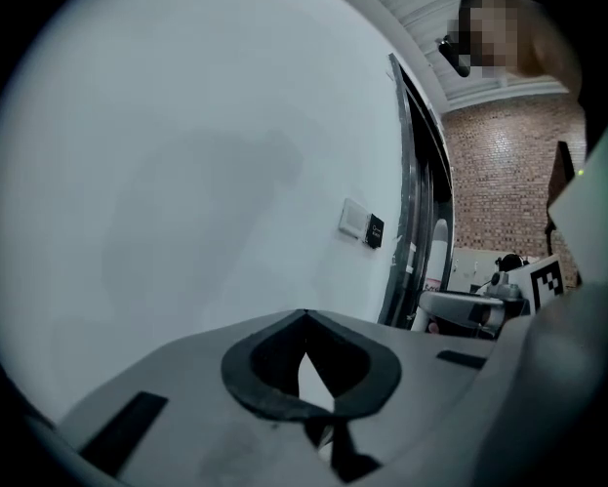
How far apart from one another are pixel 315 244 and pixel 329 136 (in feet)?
0.903

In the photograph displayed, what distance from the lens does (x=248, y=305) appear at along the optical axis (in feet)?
0.800

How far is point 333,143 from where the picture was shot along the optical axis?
1.074 feet

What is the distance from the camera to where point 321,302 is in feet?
1.097

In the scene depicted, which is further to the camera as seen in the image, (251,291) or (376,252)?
(376,252)

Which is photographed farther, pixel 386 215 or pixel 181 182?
pixel 386 215

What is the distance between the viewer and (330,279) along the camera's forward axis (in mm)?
345

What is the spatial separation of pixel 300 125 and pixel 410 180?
1.696ft

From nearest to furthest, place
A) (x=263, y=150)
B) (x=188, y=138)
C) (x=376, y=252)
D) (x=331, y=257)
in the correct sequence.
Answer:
(x=188, y=138)
(x=263, y=150)
(x=331, y=257)
(x=376, y=252)

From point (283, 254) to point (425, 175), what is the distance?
1813mm

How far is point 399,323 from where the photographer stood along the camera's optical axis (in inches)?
44.75

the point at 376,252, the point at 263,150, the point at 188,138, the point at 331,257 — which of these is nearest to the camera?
the point at 188,138

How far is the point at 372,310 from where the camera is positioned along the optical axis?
46.0 centimetres

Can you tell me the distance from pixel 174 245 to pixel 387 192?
0.606 meters

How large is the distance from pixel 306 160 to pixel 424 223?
57.84 inches

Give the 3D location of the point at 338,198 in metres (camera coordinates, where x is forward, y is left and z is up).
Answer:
(0.345, -0.083, 0.110)

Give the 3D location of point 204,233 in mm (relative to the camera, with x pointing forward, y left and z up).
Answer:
(201, 153, 15)

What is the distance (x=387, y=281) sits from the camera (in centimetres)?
49.7

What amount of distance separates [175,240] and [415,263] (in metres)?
1.595

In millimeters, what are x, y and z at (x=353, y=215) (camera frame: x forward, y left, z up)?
(376, -132, 75)

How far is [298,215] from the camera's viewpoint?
288 mm

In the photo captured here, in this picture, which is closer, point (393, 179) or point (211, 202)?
point (211, 202)

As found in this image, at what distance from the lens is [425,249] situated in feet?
3.855
